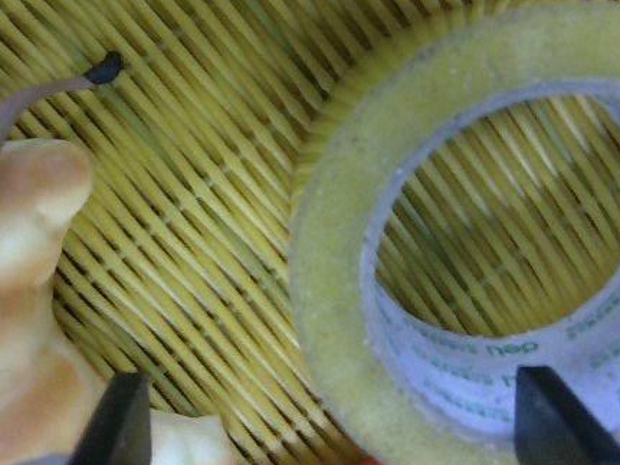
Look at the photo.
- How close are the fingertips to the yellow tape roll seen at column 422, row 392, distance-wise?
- 1 in.
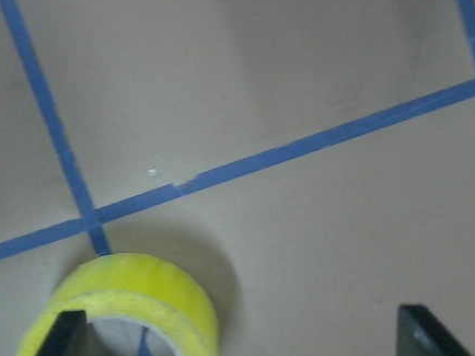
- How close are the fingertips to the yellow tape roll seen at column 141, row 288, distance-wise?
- 5 in.
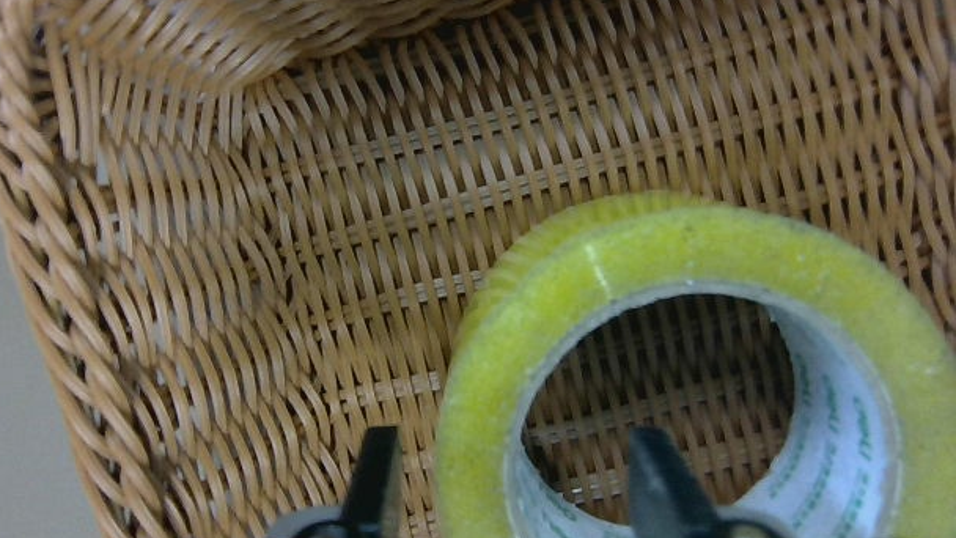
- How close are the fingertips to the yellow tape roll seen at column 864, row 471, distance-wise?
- 4 in.
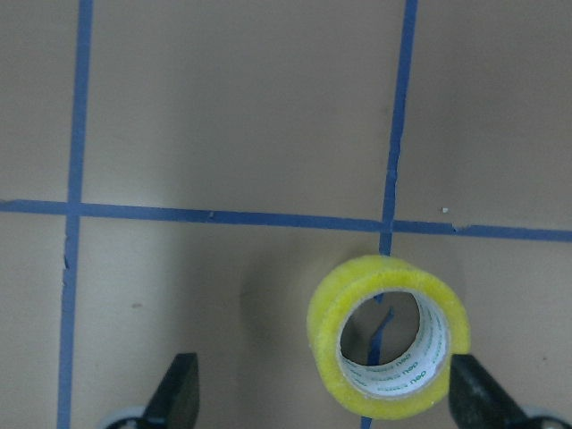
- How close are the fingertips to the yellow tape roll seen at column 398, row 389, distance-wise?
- 6 in.
